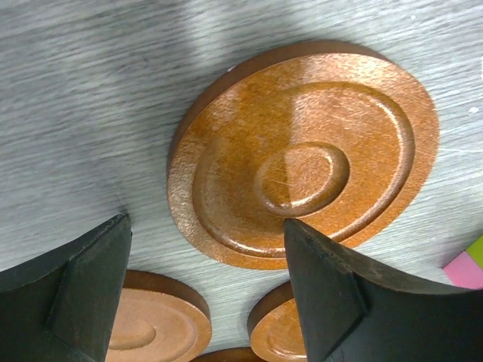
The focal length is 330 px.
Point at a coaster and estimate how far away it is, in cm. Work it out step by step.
Position in the image: (306, 139)
Edge pixels: (167, 193), (435, 110)
Span in the image = √((435 - 167)² + (193 - 110)²) = 281 px
Physical span ≈ 10.3 cm
Distance = focal length × physical span / span in the image = 330 × 10.3 / 281 = 12.1 cm
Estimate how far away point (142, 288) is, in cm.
16.7
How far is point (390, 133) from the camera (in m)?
0.123
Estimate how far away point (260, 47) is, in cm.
10.8
